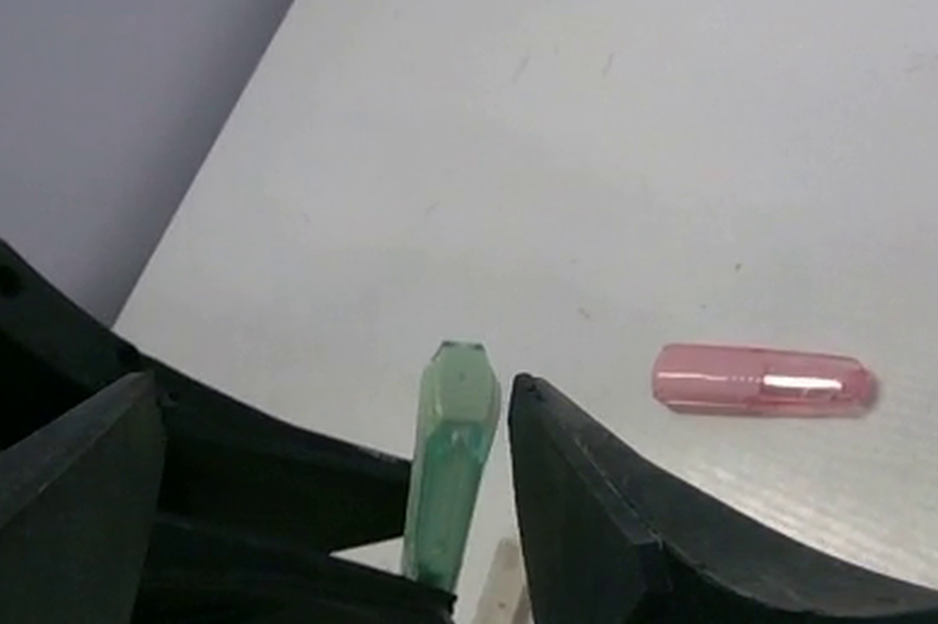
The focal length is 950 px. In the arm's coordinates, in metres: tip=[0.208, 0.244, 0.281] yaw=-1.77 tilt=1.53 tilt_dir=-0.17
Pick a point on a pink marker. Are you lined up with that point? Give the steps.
Pink marker: at (699, 380)
Spot straight below the gripper: (462, 469)
Error right in the image ≈ -0.035 m (as if seen from straight overhead; perspective puts the point's pixel right of the landing spot)
Error up in the image ≈ 0.128 m
Image right, in the arm's axes = (cos(yaw), sin(yaw)) = (cos(-1.77), sin(-1.77)) = (-0.198, -0.980)
Image up, in the arm's axes = (-sin(yaw), cos(yaw)) = (0.980, -0.198)
Move = error right × image right + error up × image up = -0.035 × (-0.198, -0.980) + 0.128 × (0.980, -0.198) = (0.132, 0.009) m
Goal = tip + move = (0.208, 0.244) + (0.132, 0.009) = (0.340, 0.253) m
Length of the move = √(0.132² + 0.009²) = 0.132 m
Lined up (within 0.02 m)? 0.132 ≥ 0.02, so no
